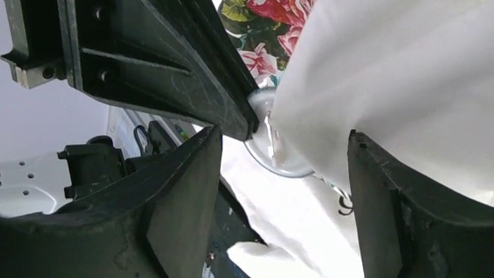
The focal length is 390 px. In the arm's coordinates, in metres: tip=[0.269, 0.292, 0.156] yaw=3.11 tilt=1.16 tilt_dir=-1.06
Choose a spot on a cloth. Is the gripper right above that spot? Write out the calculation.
Cloth: pixel (478, 51)
Where the gripper would land: (333, 134)
Error right in the picture ≈ 0.041 m
Error up in the picture ≈ 0.037 m
Picture right, in the arm's axes = (cos(yaw), sin(yaw)) = (cos(3.11), sin(3.11)) = (-1.000, 0.032)
Picture up, in the arm's axes = (-sin(yaw), cos(yaw)) = (-0.032, -1.000)
Move = error right × picture right + error up × picture up = 0.041 × (-1.000, 0.032) + 0.037 × (-0.032, -1.000) = (-0.042, -0.036) m
Goal = tip + move = (0.269, 0.292) + (-0.042, -0.036) = (0.227, 0.256) m
Distance to move = √((-0.042)² + (-0.036)²) = 0.055 m
Lined up (within 0.02 m)? 0.055 ≥ 0.02, so no
